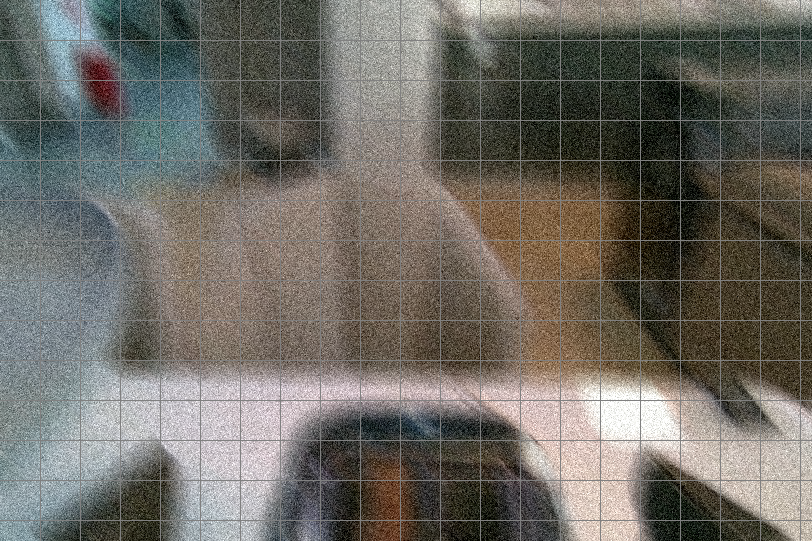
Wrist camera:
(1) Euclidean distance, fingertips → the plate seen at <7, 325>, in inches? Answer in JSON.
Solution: {"answer_in": 8.8}
